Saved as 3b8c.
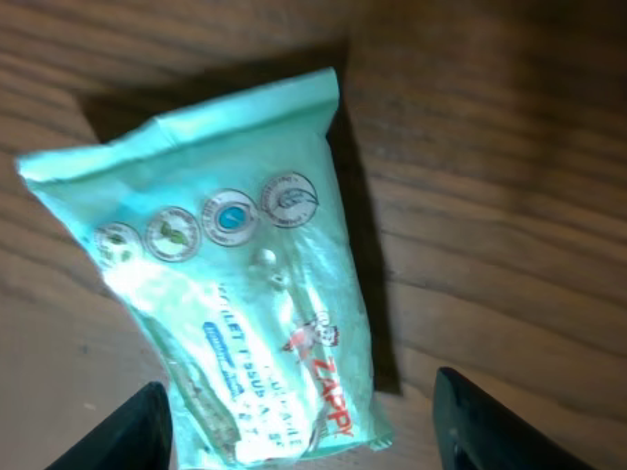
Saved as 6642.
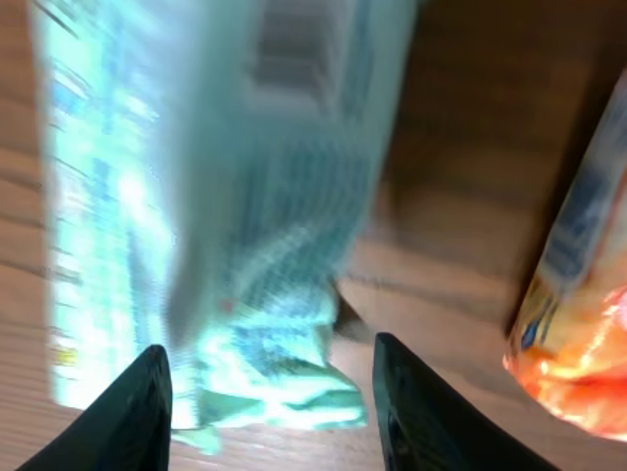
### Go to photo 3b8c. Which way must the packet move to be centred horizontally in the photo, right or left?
right

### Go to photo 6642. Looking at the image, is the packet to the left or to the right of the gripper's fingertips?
right

